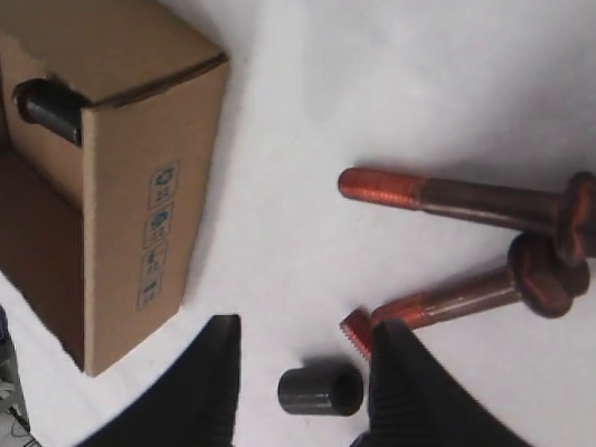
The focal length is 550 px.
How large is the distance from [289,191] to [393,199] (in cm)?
5.3

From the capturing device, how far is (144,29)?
176 mm

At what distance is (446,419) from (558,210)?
6.0 cm

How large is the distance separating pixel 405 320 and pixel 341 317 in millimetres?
42

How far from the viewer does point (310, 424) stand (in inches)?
10.50

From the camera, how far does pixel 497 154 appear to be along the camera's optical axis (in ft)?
0.449

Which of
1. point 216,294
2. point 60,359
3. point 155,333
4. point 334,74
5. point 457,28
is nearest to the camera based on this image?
point 457,28

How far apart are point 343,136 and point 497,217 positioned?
55 millimetres

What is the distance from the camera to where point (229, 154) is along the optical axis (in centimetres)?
20.8

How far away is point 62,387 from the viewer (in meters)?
0.548

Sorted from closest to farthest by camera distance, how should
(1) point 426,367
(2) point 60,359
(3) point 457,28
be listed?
(1) point 426,367, (3) point 457,28, (2) point 60,359

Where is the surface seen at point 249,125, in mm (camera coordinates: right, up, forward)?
(-17, 35, 193)

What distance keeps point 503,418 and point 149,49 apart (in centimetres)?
16.2

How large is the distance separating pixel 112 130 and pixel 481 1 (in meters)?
0.103

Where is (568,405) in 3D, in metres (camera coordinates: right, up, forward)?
(0.077, -0.052, 0.161)

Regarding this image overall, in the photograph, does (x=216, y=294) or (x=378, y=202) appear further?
(x=216, y=294)

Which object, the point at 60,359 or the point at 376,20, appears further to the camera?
the point at 60,359

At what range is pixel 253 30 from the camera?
170 millimetres

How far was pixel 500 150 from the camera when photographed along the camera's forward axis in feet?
0.445

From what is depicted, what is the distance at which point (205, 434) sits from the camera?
8.2cm

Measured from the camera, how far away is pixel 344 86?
0.516ft

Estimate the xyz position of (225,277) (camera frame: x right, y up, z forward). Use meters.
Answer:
(-0.033, -0.025, 0.255)

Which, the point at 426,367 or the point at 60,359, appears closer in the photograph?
the point at 426,367
